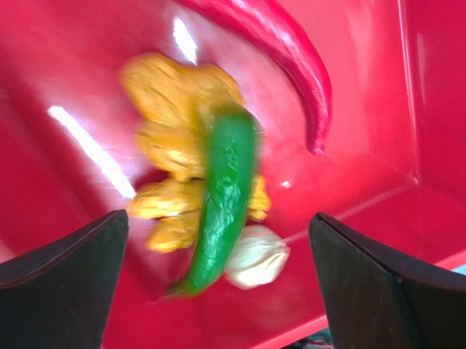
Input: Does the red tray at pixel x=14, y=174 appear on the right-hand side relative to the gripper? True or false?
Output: false
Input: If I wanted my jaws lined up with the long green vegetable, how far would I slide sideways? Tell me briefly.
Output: Around 0.008 metres to the right.
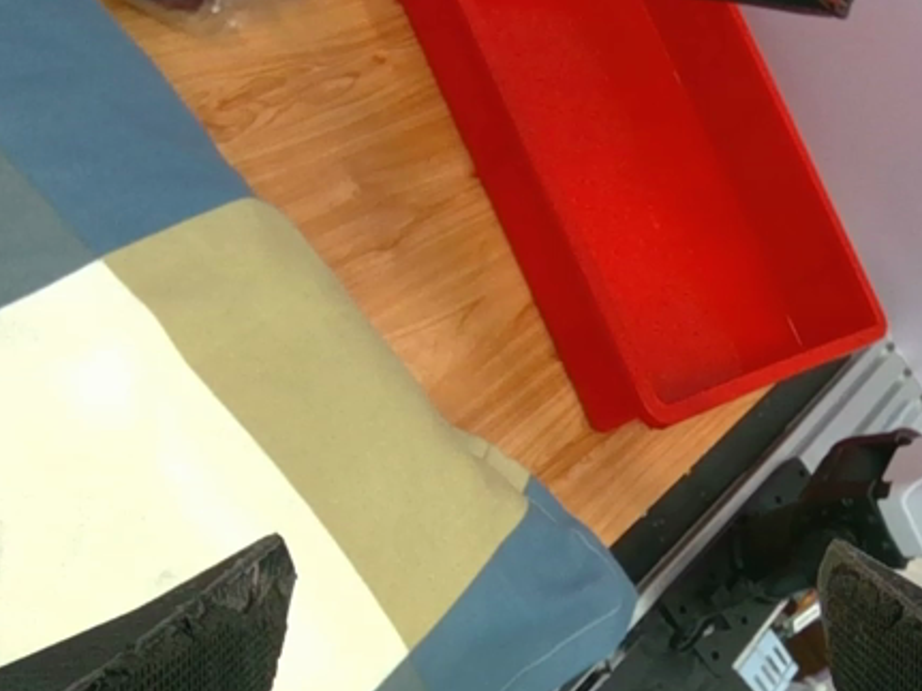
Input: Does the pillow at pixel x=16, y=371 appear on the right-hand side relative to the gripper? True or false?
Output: false
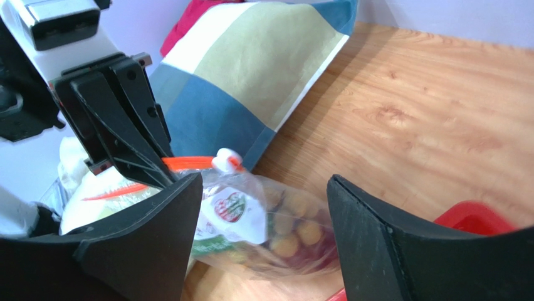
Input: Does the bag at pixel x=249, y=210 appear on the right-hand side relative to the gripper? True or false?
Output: false
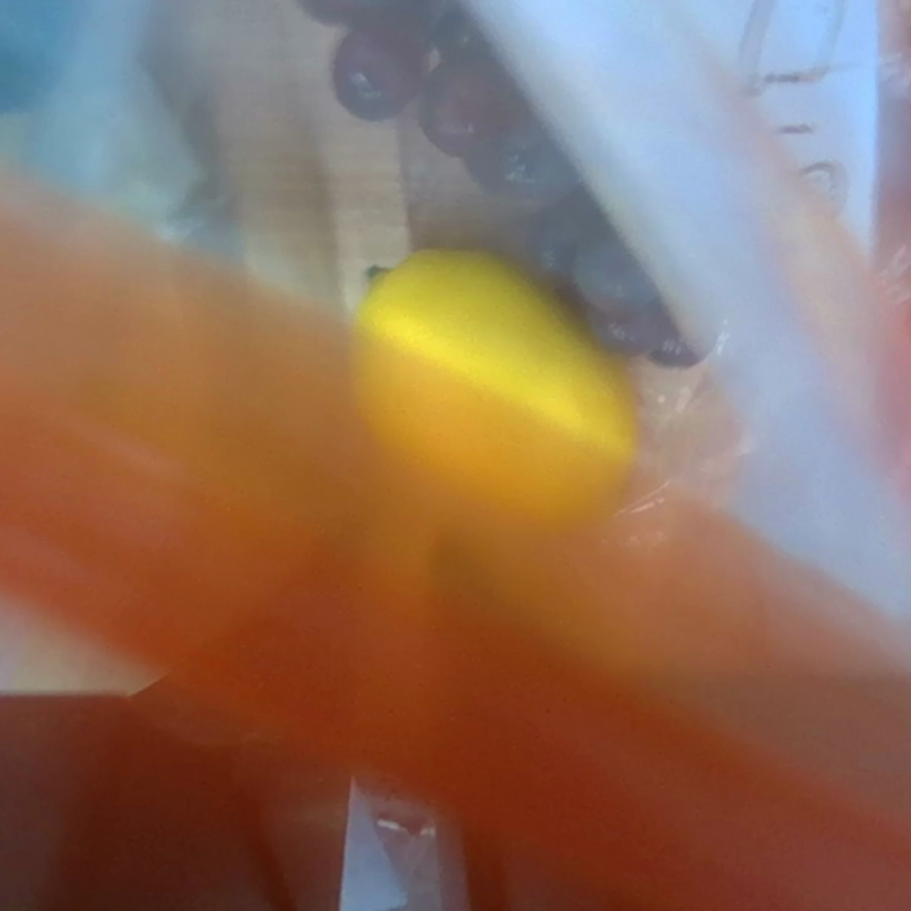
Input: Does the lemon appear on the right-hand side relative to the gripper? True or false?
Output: true
